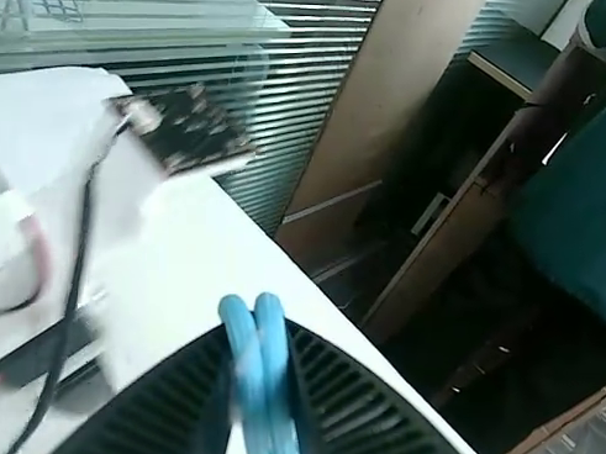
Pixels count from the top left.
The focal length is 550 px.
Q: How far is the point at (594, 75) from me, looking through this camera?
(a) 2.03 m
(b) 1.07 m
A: b
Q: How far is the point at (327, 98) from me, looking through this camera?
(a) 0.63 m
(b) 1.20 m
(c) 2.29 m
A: b
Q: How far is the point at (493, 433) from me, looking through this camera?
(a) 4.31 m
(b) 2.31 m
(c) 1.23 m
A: c
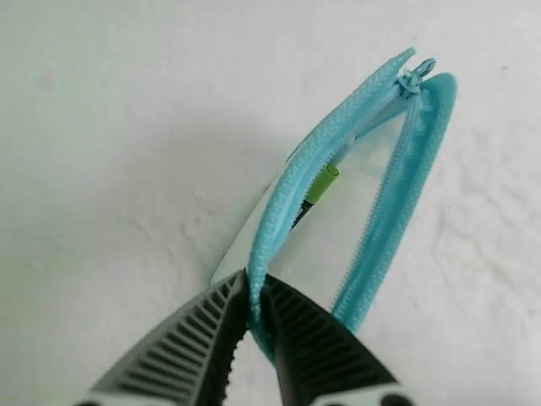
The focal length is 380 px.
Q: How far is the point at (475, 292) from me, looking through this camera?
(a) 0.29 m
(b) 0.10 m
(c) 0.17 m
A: a
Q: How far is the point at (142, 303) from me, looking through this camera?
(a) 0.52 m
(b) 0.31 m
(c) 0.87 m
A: b
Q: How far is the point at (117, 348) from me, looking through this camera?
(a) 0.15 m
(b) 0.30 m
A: b
